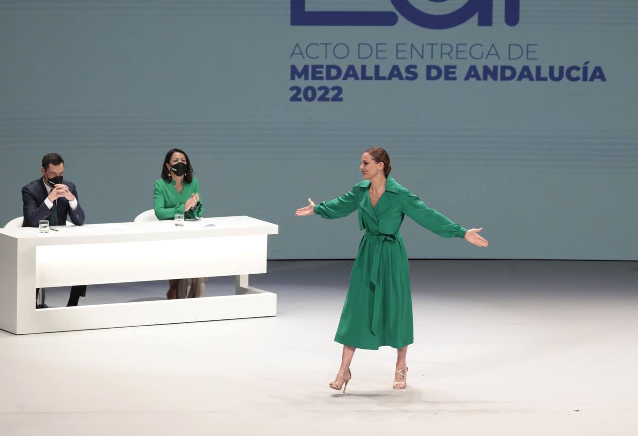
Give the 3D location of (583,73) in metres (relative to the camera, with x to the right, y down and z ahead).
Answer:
(2.80, -1.53, 20.31)

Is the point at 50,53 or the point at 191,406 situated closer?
the point at 191,406

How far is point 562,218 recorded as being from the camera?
2078 cm

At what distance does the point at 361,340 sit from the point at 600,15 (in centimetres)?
976

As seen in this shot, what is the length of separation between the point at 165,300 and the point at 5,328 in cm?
167

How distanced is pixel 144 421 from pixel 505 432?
1912 millimetres

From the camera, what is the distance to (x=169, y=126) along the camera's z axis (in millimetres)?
19985

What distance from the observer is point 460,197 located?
20.6 meters

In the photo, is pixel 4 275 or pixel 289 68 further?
pixel 289 68

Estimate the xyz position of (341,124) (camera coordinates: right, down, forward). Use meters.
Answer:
(0.23, -0.99, 20.25)

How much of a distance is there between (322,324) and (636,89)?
6849mm

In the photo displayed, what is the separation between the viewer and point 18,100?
19.7m

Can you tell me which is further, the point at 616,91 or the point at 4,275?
the point at 616,91

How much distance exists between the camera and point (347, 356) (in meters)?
11.3

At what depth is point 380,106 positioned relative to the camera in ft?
66.4

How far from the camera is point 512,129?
2042cm

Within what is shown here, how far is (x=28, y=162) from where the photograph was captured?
65.4 feet

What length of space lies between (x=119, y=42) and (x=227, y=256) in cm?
509

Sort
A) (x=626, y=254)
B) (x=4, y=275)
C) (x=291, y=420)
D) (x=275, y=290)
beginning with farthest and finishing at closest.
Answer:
(x=626, y=254)
(x=275, y=290)
(x=4, y=275)
(x=291, y=420)

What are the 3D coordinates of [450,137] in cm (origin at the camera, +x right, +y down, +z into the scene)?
(139, -85, 2041)

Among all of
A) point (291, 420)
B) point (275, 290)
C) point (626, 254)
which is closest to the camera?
point (291, 420)

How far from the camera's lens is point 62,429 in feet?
32.7

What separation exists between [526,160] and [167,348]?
26.7 feet
